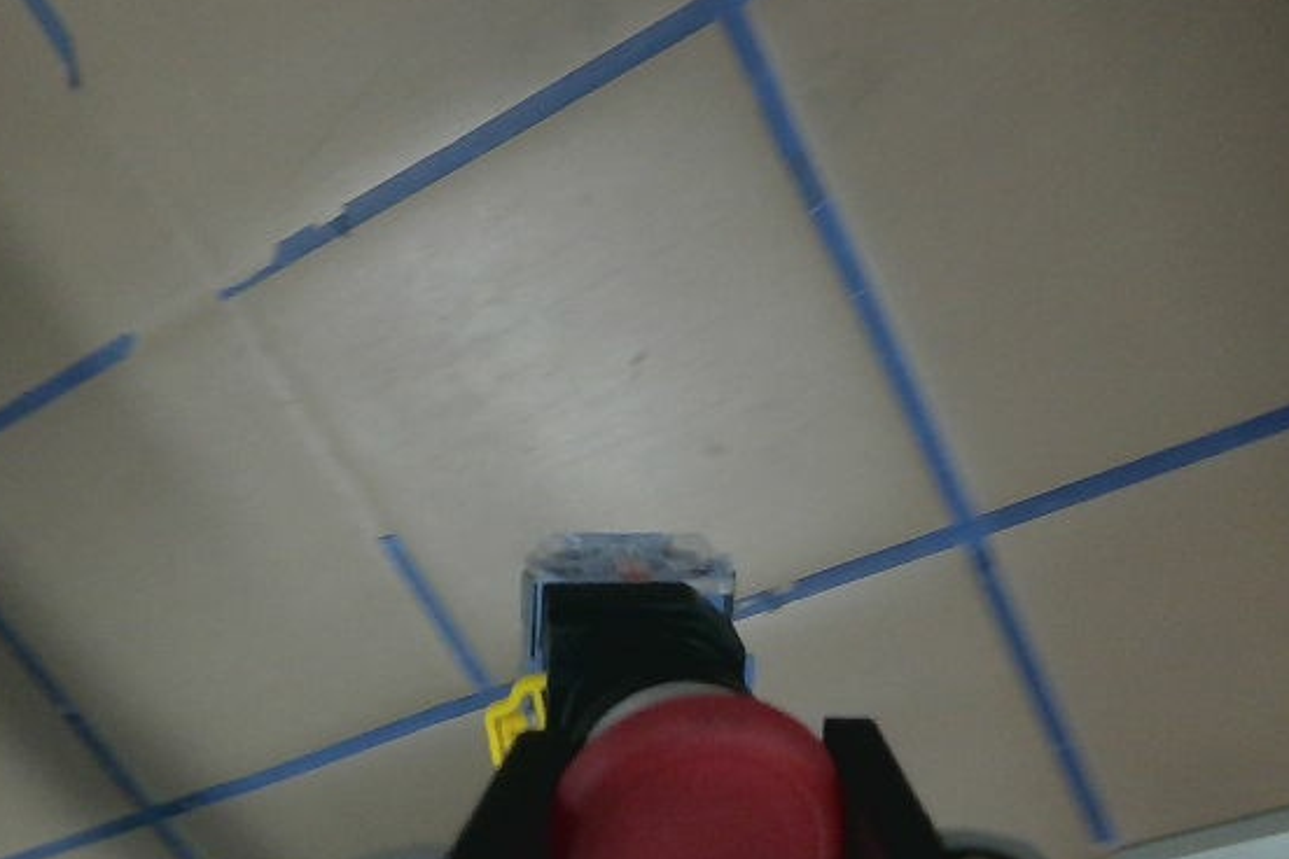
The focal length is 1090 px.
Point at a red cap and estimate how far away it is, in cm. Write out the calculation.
Pixel: (699, 813)
Endpoints: (559, 825), (841, 825)
Apparent size = 841 − 559 = 282 px
Real size ≈ 3.5 cm
Distance = focal length × real size / apparent size = 1090 × 3.5 / 282 = 13.5 cm
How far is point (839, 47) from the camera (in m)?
0.395
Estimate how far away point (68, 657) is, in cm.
59.7
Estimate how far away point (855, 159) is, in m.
0.410
